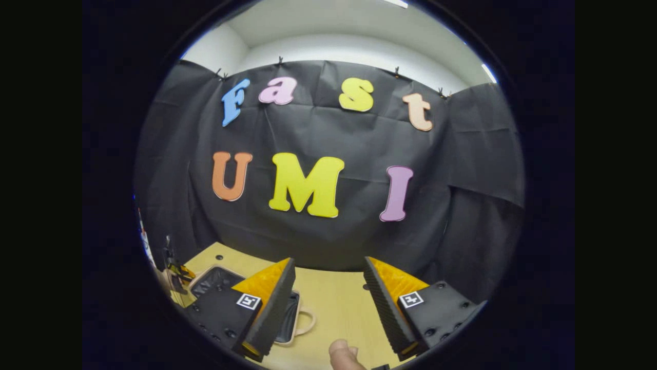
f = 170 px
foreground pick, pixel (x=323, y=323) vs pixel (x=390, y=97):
pixel (x=323, y=323)
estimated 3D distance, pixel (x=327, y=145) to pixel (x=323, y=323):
892mm
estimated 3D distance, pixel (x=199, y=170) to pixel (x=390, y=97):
1270mm
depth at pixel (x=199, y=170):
829mm
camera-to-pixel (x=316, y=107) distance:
776mm
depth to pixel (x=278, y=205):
825mm
